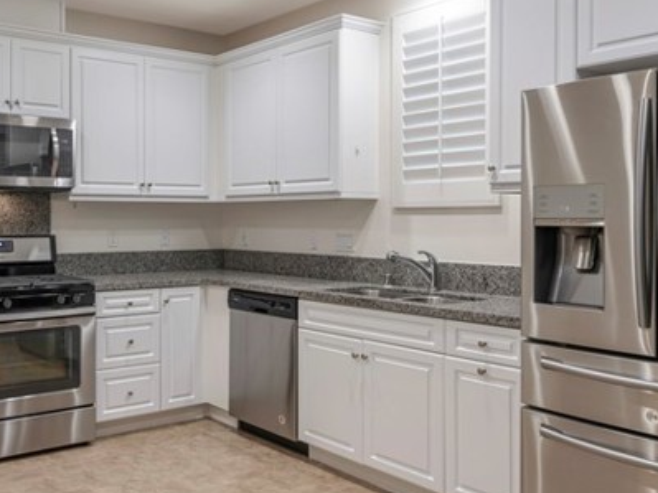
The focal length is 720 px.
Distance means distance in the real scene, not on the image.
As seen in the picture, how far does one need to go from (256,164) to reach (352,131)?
0.78 metres

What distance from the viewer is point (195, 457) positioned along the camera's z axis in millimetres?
4065

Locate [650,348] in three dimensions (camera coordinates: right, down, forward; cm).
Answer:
(98, 32, 261)

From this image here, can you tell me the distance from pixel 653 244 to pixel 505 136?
3.45 ft

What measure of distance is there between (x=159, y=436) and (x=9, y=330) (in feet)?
3.97

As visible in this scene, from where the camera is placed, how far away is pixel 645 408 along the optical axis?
8.65 feet

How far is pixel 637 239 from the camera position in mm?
2616

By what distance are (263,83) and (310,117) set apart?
52 centimetres

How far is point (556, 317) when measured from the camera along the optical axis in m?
2.83

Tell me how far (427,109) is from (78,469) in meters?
2.72

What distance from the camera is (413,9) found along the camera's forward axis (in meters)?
4.22

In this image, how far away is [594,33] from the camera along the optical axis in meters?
3.14

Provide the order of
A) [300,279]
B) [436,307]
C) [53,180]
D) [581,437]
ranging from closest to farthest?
[581,437] → [436,307] → [53,180] → [300,279]

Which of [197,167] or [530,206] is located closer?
[530,206]

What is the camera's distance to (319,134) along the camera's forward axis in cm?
439

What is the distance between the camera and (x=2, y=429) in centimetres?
371

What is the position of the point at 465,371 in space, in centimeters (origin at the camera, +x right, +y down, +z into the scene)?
(54, 53, 331)

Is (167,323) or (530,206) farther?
(167,323)

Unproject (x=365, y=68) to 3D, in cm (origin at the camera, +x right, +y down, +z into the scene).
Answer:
(17, -105, 435)

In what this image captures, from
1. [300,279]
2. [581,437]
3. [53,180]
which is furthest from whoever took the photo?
[300,279]

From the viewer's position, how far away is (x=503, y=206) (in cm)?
386

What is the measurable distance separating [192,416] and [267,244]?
1310 millimetres

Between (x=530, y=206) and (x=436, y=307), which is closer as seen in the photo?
(x=530, y=206)
